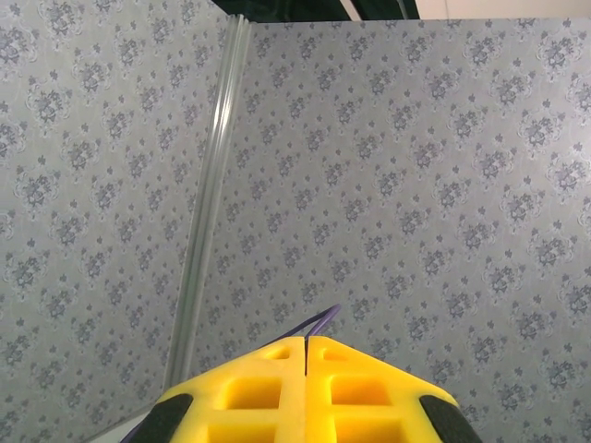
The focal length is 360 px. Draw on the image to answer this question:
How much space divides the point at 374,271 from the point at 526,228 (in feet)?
0.912

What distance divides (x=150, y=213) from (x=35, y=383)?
355 millimetres

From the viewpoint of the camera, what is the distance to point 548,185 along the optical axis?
23.64 inches

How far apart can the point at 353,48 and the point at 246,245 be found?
1.599ft

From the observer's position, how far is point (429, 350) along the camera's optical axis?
2.231 feet

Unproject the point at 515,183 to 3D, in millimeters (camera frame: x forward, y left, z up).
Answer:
(621, -372, 67)

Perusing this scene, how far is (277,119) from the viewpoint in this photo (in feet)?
2.673

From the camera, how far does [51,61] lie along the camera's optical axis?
20.84 inches

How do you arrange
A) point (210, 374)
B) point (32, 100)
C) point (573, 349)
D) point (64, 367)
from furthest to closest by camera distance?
point (64, 367), point (573, 349), point (32, 100), point (210, 374)

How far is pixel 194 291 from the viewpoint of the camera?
894 millimetres

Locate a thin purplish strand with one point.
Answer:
[325, 317]

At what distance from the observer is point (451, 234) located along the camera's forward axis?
0.665 metres

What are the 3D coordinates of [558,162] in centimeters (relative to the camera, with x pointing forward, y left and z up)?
(59.4, -42.8, 9.8)

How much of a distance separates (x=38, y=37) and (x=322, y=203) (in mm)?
543

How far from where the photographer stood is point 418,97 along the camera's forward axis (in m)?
0.686

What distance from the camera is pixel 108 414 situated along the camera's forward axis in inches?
30.28

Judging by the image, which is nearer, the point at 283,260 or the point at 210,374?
the point at 210,374

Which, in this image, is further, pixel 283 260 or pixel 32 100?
pixel 283 260
